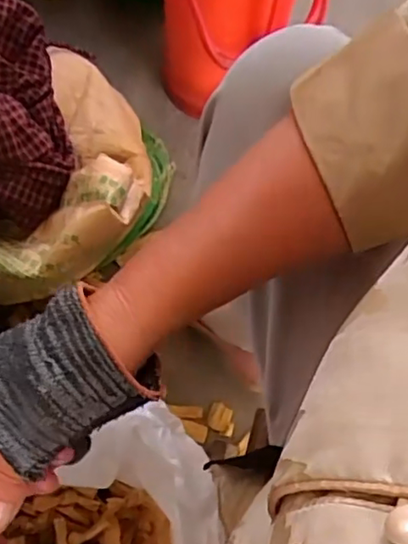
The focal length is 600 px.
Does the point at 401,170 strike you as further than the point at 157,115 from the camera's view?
No

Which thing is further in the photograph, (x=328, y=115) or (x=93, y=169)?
(x=93, y=169)

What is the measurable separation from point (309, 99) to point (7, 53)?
466mm

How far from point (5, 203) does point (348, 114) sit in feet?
1.383

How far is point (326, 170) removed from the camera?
302mm

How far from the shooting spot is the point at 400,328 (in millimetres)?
175

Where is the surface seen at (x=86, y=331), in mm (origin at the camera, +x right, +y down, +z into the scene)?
(-53, 27, 268)

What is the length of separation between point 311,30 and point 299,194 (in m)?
0.147

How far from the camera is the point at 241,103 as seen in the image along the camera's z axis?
1.336 feet

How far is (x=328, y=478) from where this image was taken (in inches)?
6.21

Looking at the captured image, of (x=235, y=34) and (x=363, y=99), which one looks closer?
(x=363, y=99)

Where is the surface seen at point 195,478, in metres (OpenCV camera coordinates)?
(-0.007, 0.177, 0.499)

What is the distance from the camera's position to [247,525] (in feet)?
0.921

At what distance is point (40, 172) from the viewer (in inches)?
24.49

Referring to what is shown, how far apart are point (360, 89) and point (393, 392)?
0.179 metres

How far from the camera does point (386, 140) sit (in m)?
0.292

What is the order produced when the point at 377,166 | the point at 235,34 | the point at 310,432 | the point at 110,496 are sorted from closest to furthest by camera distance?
the point at 310,432 → the point at 377,166 → the point at 110,496 → the point at 235,34

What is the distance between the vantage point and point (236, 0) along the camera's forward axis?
27.75 inches

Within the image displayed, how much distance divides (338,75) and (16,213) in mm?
416

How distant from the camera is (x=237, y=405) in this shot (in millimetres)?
782

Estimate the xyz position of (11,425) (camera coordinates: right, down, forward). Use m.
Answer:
(-0.087, 0.069, 0.259)

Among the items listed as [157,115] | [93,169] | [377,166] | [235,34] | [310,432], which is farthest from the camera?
[157,115]

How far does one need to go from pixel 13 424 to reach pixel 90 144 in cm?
47.4
